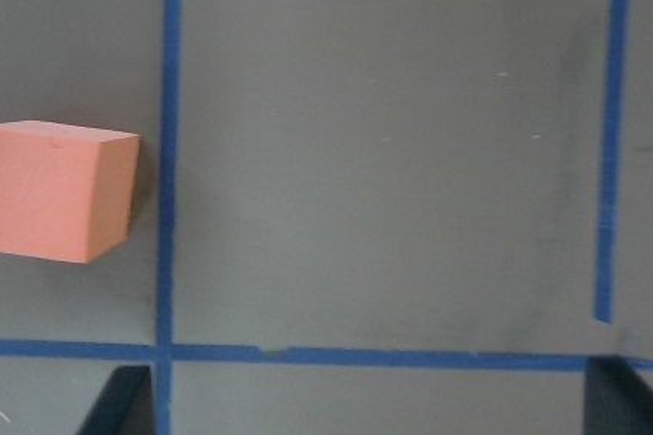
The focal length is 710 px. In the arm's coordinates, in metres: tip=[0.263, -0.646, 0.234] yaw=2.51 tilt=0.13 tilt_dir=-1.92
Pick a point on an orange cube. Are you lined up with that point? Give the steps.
Orange cube: at (52, 183)
Spot straight below the gripper: (352, 233)
Gap right in the image: about -0.144 m
Gap up in the image: about 0.035 m
Image right, in the arm's axes = (cos(yaw), sin(yaw)) = (cos(2.51), sin(2.51)) = (-0.807, 0.590)
Image up, in the arm's axes = (-sin(yaw), cos(yaw)) = (-0.590, -0.807)
Move = gap right * image right + gap up * image up = -0.144 * (-0.807, 0.590) + 0.035 * (-0.590, -0.807) = (0.096, -0.113) m
Goal = tip + move = (0.263, -0.646) + (0.096, -0.113) = (0.359, -0.759) m
Length of the move = sqrt(0.096^2 + (-0.113)^2) = 0.148 m
Lined up (within 0.02 m)? 0.148 >= 0.02, so no
